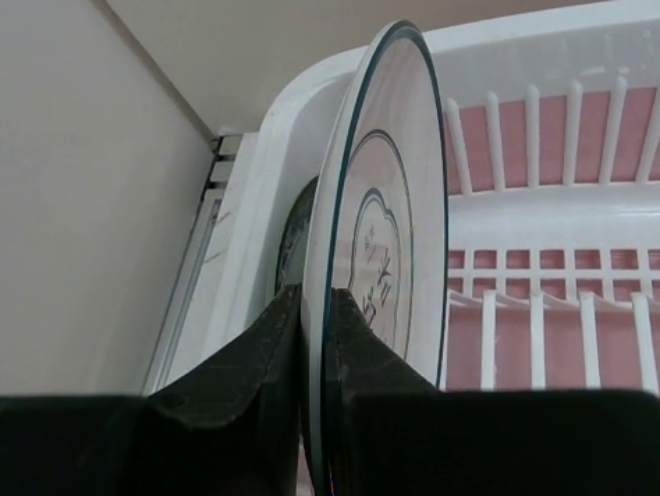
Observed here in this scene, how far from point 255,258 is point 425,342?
8.3 centimetres

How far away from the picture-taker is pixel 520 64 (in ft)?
0.835

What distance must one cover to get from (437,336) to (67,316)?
0.273 metres

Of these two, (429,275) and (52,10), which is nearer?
(429,275)

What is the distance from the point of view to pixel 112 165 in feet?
1.390

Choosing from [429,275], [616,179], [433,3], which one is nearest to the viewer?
[429,275]

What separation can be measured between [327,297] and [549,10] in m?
0.202

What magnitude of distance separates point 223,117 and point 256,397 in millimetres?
454

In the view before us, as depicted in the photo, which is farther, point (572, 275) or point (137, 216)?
point (137, 216)

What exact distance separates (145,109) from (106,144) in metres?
0.055

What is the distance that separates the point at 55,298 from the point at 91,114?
0.137 meters

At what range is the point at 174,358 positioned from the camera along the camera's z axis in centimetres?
41.0

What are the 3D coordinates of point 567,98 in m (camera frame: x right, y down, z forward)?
(0.118, -0.074, 0.267)

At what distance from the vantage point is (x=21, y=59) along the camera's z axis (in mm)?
346

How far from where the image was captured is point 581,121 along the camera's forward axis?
0.279 meters

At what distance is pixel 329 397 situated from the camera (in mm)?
81

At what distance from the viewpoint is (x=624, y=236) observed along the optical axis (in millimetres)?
319

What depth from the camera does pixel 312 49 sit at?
39.7 cm

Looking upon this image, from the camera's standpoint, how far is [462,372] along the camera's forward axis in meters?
0.299

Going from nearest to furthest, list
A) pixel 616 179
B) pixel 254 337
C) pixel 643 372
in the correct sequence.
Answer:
pixel 254 337, pixel 643 372, pixel 616 179

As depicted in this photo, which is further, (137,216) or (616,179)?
(137,216)

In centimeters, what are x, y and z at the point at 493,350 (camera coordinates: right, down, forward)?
(8.9, 5.6, 29.7)

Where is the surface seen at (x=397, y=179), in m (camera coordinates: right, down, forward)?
(0.026, -0.027, 0.209)
